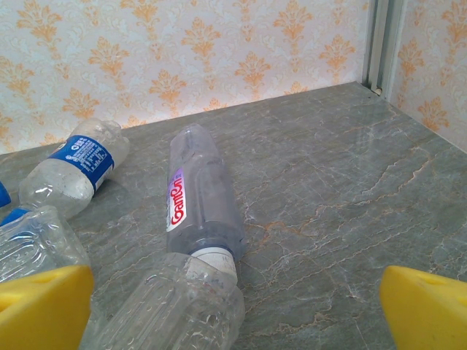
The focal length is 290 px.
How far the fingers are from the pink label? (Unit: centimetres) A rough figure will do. Around 13 centimeters to the pink label.
